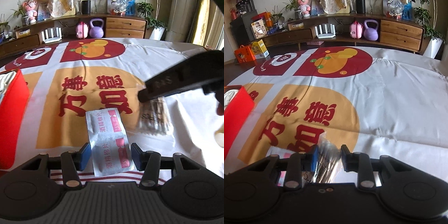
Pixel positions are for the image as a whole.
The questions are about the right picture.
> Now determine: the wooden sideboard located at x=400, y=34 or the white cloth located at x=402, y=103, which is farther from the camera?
My answer is the wooden sideboard.
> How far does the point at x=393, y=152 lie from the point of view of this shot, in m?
Roughly 0.182 m.
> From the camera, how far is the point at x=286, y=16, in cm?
About 154.5 cm.
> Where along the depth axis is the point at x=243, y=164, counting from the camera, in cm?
18.5 cm.
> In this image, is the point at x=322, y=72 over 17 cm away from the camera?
Yes.
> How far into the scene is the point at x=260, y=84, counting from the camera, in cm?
That's 35.1 cm.
